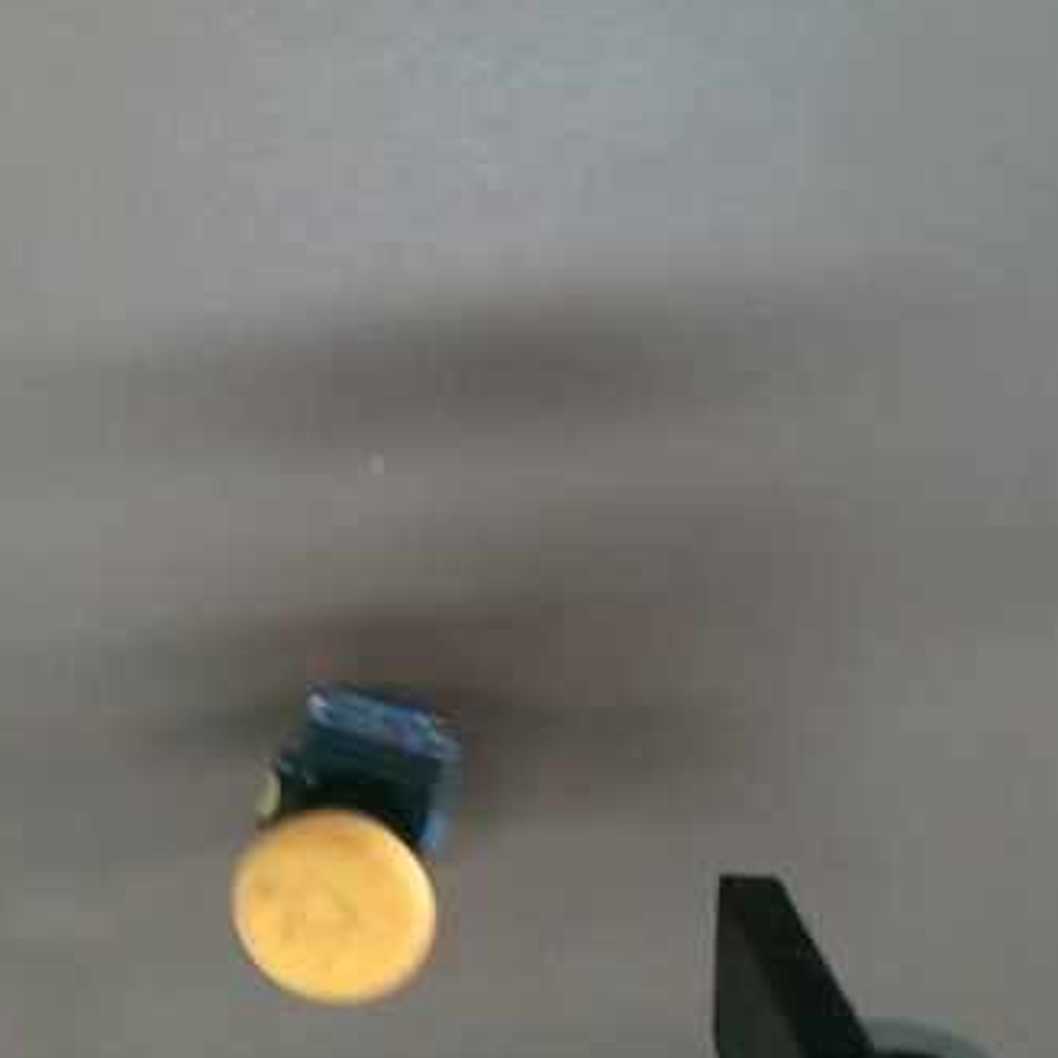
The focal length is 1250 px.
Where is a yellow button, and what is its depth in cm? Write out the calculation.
Location: (330, 891)
Opposite edges: (233, 906), (433, 906)
Size in pixels = 433 - 233 = 200 px
Physical size: about 3.9 cm
Distance from the camera = focal length * physical size / size in pixels = 1250 * 3.9 / 200 = 24.4 cm
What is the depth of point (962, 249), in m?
0.291
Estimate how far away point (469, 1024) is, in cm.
33.1
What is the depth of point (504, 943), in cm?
32.6
